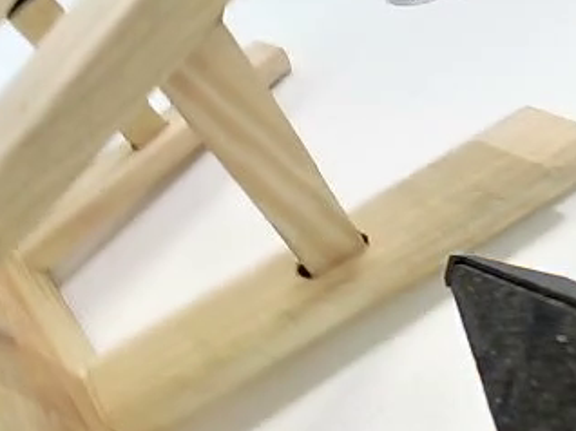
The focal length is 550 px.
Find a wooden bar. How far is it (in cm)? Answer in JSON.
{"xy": [227, 105], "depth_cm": 16.4}
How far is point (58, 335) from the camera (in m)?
0.25
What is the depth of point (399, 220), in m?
0.22
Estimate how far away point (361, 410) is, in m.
0.19
